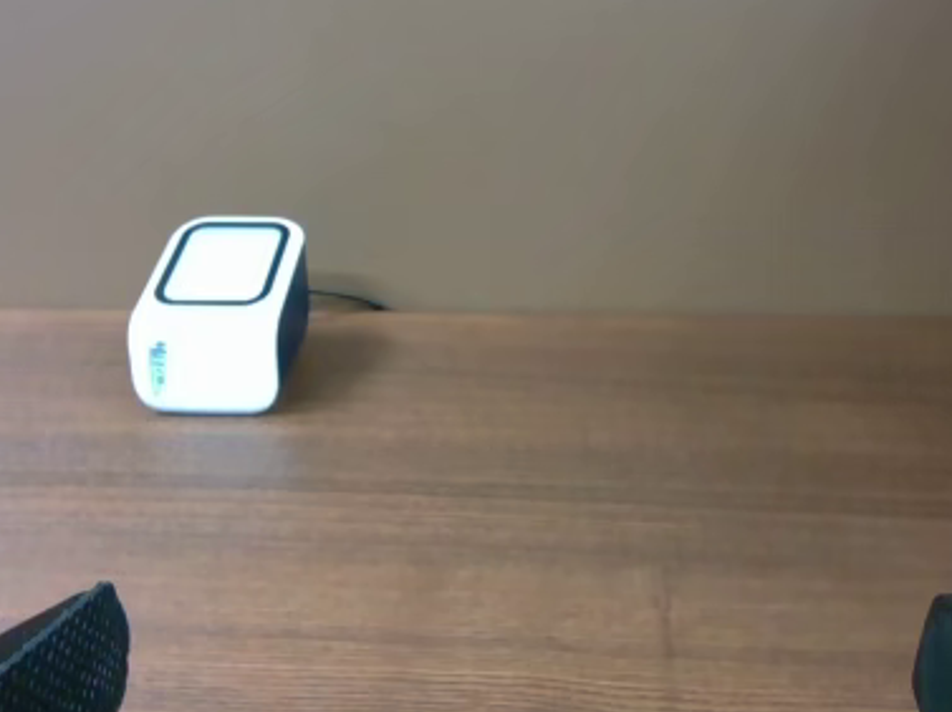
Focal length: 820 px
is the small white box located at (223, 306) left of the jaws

Yes

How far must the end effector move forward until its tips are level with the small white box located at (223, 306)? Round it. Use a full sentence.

Moving straight along its axis, the tool tip reaches the level of the small white box located at (223, 306) after 38 cm.

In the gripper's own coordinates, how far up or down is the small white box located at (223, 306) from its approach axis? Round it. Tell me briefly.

The gripper should go 12 cm down.

